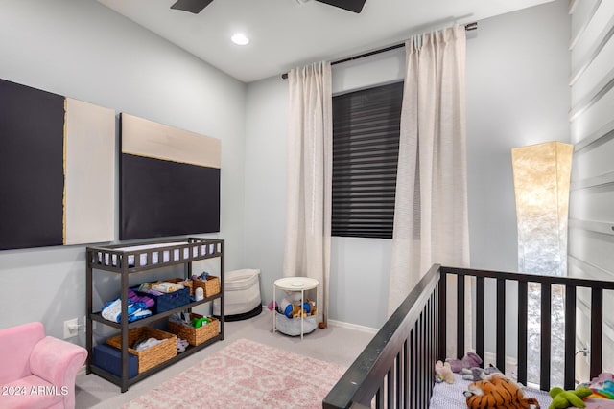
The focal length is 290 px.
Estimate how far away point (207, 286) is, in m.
2.44
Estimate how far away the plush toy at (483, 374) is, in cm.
147.9
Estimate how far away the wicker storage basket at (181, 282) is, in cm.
240.1
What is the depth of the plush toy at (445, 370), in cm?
147.1
